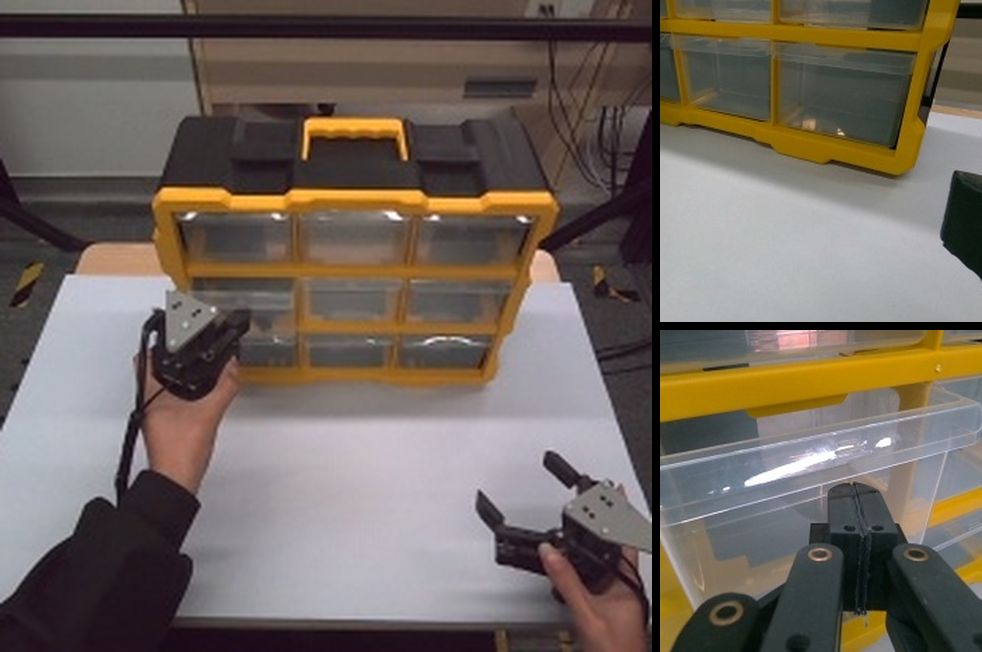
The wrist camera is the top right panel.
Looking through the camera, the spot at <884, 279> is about 186 millimetres away.
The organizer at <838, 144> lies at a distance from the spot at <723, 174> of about 107 millimetres.
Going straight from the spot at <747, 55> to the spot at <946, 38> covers 160 millimetres.
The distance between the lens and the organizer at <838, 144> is 281 millimetres.
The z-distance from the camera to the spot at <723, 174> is 267 millimetres.
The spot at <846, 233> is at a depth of 217 millimetres.
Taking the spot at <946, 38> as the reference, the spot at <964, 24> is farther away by 1032 millimetres.
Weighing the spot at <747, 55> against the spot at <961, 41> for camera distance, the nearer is the spot at <747, 55>.
